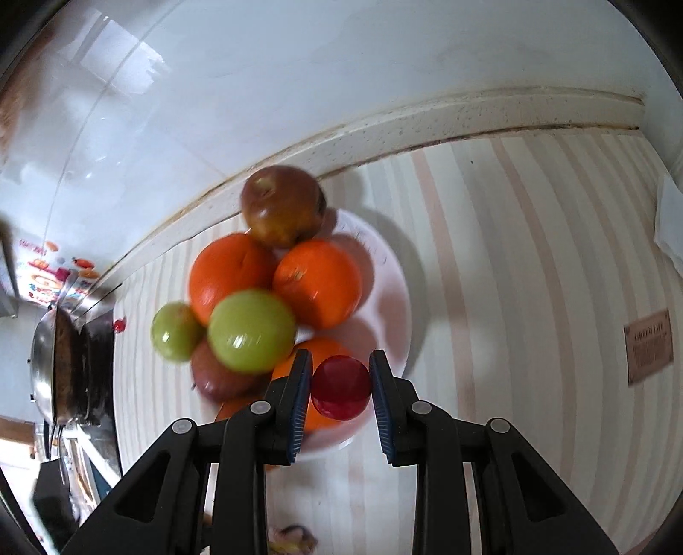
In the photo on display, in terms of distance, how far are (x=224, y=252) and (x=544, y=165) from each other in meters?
0.288

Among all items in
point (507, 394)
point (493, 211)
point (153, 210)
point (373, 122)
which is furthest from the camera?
point (153, 210)

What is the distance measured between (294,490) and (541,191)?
341mm

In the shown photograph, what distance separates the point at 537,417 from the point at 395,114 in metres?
0.271

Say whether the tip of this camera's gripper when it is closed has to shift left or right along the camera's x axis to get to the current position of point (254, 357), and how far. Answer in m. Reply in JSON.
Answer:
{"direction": "left", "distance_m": 0.049}

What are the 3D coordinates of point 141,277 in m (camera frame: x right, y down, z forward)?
(-0.380, -0.025, 0.405)

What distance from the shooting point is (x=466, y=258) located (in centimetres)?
18.2

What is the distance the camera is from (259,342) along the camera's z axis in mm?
139

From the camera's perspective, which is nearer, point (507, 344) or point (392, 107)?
point (507, 344)

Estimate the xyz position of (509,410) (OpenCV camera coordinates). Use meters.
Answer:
(0.118, 0.083, 0.141)

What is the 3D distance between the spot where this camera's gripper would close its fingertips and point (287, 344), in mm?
35

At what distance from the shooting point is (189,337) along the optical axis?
19.2 centimetres

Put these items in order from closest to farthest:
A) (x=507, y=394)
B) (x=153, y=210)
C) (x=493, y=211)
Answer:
1. (x=507, y=394)
2. (x=493, y=211)
3. (x=153, y=210)

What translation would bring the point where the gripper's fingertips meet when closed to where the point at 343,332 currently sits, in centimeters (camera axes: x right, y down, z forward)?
(0.3, -0.4, 7.1)

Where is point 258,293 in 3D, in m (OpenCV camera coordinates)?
(-0.047, 0.002, 0.151)

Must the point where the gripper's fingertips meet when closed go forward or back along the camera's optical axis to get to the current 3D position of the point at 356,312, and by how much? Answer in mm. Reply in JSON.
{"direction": "forward", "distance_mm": 70}

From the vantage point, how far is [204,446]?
0.201ft

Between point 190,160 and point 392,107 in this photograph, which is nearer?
point 392,107

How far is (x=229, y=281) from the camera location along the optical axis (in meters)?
0.179

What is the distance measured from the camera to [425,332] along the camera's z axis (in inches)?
7.16

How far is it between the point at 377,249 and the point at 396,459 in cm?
14.3

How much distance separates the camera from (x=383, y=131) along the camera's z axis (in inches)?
8.31

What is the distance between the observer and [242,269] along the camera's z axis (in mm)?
183

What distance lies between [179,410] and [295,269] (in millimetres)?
266

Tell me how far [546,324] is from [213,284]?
243mm

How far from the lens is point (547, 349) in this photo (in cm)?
13.9
